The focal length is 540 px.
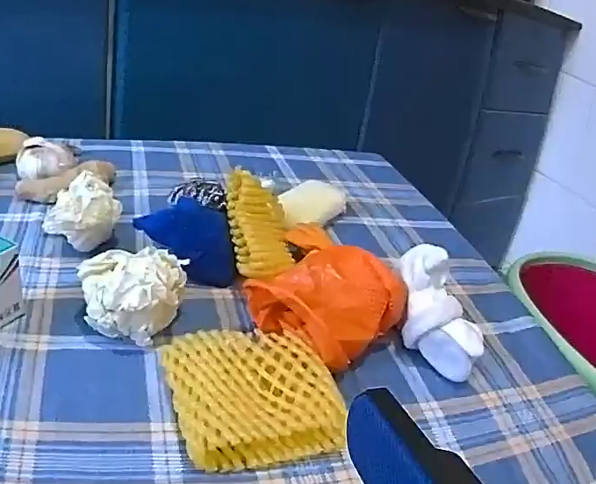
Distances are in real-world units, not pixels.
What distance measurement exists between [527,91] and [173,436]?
1311mm

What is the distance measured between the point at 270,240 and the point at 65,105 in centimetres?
41.9

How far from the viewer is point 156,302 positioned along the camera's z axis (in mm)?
279

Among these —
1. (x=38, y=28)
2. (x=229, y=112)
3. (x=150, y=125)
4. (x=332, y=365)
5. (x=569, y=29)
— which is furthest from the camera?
(x=569, y=29)

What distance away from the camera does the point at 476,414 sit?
306 mm

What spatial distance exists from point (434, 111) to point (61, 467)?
1.011m

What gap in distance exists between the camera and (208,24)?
0.696 m

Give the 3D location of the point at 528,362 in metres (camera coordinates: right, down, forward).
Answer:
(0.173, 0.083, 0.362)

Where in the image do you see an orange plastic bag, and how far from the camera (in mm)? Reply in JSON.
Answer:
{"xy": [322, 303], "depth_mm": 302}

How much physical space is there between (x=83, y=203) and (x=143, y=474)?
0.197m

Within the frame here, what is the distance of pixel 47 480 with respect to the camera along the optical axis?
20.3cm

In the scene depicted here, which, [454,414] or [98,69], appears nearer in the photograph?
[454,414]

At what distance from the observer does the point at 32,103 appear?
23.70 inches

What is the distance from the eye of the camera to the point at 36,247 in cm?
35.7

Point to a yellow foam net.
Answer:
[252,400]

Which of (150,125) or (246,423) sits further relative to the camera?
(150,125)

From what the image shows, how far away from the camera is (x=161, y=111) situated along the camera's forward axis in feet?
2.357

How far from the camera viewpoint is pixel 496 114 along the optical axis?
122.3 centimetres

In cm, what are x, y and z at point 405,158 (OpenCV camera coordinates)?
(22.4, -16.5, 108.6)
